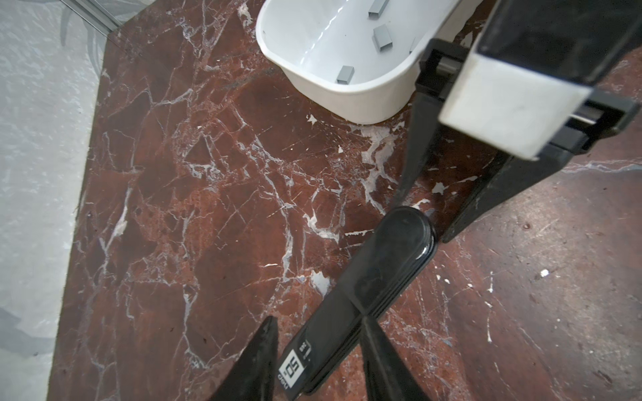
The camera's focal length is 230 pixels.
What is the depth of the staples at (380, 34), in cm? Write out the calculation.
Actual size ≈ 2.8 cm
Opposite edges: (378, 26), (386, 50)
Apparent size = √((386 - 378)² + (50 - 26)²) = 25 px
Depth = focal length · actual size / apparent size = 230 · 2.8 / 25 = 25.8 cm
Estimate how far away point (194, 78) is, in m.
0.339
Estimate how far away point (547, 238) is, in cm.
15.5
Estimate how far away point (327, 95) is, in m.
0.184
